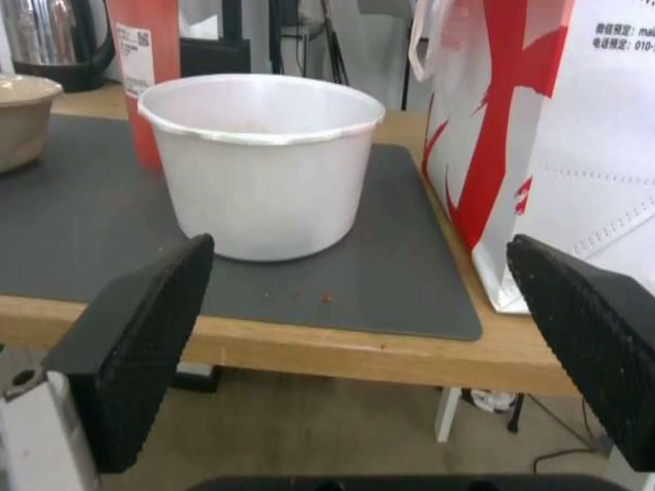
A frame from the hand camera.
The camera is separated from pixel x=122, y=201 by 38.7 centimeters.
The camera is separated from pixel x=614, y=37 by 21.1 centimeters.
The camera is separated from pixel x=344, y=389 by 133.8 centimeters.
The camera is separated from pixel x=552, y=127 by 23.1 centimeters.
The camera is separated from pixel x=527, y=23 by 24.5 centimeters.
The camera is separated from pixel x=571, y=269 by 9.3 centimeters.
